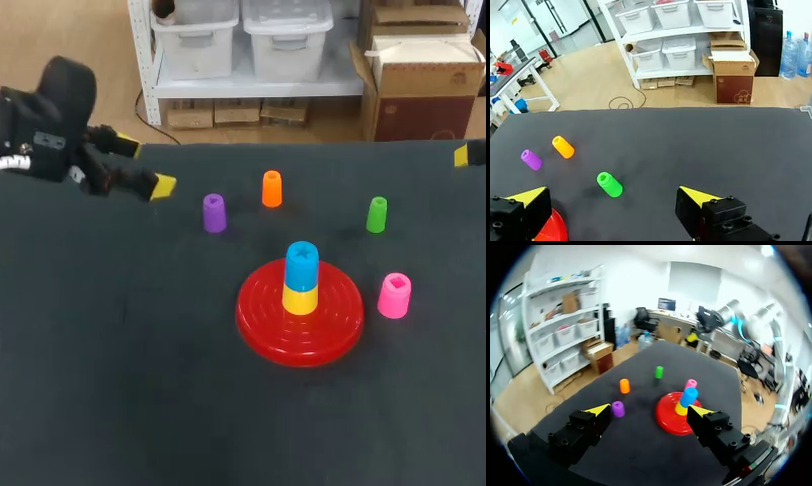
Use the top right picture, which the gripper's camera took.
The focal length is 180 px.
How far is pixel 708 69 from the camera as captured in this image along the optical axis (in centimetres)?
155.7

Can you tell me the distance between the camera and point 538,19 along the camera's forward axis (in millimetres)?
3146

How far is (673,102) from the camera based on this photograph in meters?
1.638

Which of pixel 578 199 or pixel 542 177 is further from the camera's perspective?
pixel 542 177

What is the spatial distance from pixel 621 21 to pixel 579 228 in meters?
1.670

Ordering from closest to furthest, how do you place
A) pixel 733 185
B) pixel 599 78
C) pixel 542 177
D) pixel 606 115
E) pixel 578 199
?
1. pixel 733 185
2. pixel 578 199
3. pixel 542 177
4. pixel 606 115
5. pixel 599 78

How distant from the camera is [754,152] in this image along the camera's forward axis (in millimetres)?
280

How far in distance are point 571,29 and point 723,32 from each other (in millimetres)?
3478

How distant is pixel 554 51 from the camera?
371.6cm

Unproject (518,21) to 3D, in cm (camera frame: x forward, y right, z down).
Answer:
(310.3, -333.2, -276.5)

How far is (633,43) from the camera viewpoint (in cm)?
168.5

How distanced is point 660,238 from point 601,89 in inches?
81.43

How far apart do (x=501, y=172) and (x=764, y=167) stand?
70.0 centimetres

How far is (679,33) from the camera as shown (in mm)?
1390

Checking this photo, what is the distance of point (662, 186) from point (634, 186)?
51 millimetres

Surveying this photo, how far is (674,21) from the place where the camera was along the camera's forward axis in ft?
4.397

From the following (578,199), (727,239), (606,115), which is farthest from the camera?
(606,115)

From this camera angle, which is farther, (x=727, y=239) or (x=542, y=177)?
(x=542, y=177)

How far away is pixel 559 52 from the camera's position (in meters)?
3.820

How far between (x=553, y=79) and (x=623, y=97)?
1.921m

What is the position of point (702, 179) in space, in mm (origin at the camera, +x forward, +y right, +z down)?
(275, 91, 97)

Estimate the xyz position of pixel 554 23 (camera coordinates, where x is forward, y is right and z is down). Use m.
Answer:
(3.279, -2.200, -2.421)

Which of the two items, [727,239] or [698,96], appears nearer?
[727,239]
